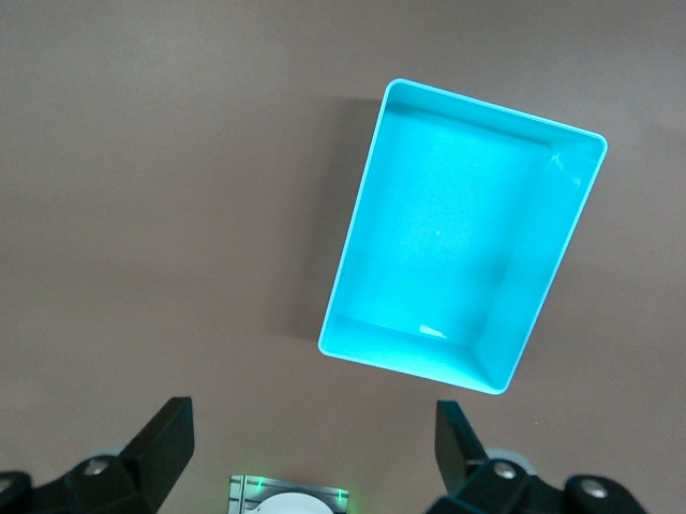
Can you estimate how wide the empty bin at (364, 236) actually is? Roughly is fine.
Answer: about 25 centimeters
